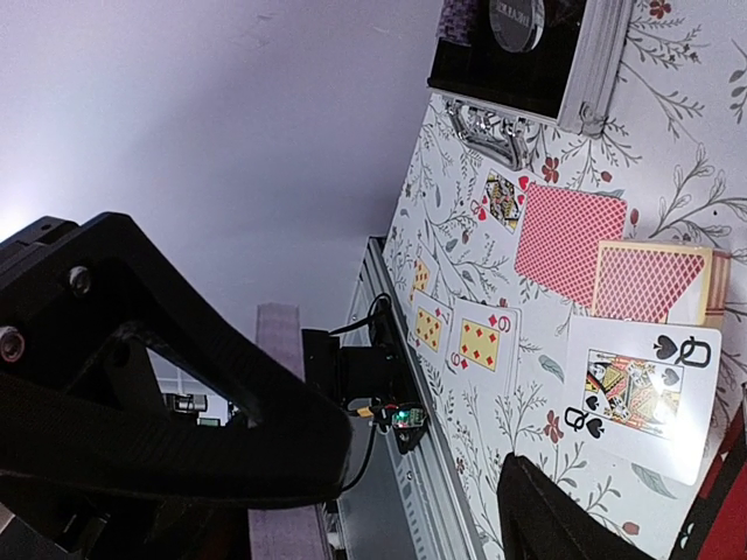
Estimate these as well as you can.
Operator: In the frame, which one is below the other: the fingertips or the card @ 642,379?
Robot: the fingertips
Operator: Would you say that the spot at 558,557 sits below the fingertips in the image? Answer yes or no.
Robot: yes
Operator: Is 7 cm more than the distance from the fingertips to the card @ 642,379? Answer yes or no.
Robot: no
